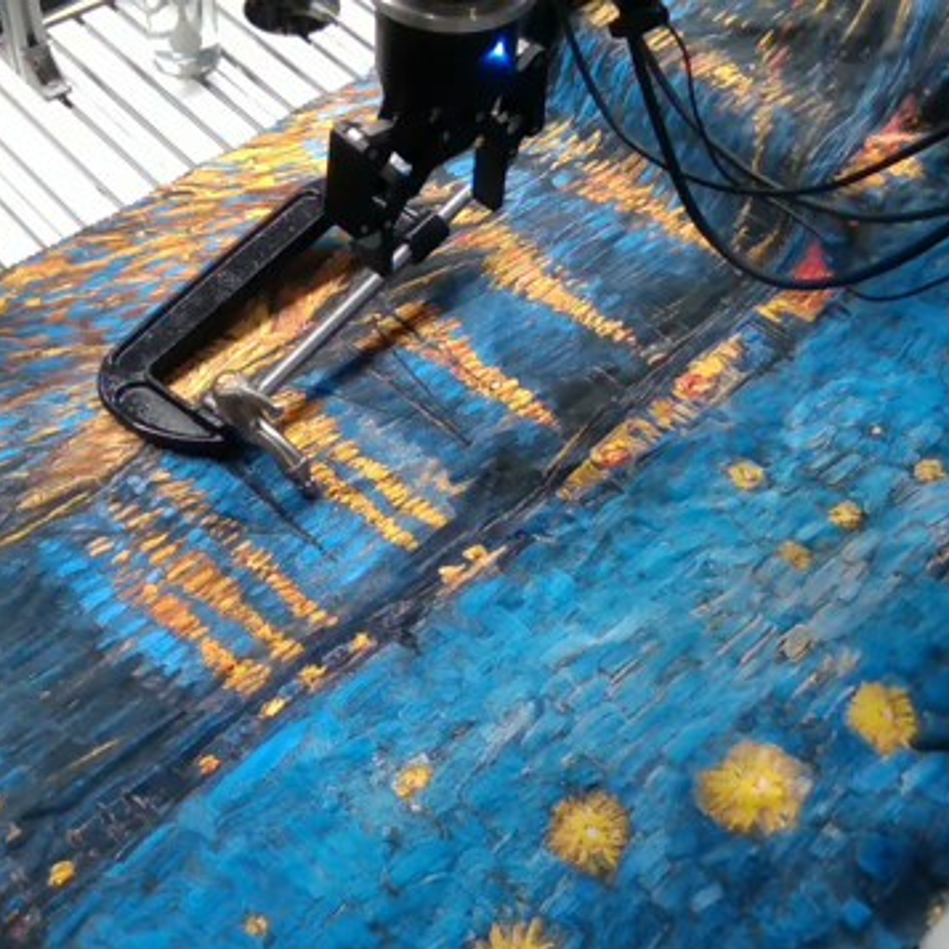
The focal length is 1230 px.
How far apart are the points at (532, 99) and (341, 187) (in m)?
0.129
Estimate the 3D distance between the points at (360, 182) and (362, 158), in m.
0.015
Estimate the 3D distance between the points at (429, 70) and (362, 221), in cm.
9.1
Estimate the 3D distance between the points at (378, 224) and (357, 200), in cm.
2.9
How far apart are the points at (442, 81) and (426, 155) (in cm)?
5.2
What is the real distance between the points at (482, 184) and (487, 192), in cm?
0.6
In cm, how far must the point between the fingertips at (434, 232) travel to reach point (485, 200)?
4.3
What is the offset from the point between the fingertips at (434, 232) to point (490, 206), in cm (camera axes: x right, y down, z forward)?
3.5, -1.9, 1.5
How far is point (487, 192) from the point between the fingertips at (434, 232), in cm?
4.4
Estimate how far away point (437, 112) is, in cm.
66.3
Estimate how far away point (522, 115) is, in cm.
73.6
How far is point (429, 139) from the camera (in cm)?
66.6
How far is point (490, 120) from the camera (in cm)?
68.6
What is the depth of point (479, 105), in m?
0.675
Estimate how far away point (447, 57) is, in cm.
61.6
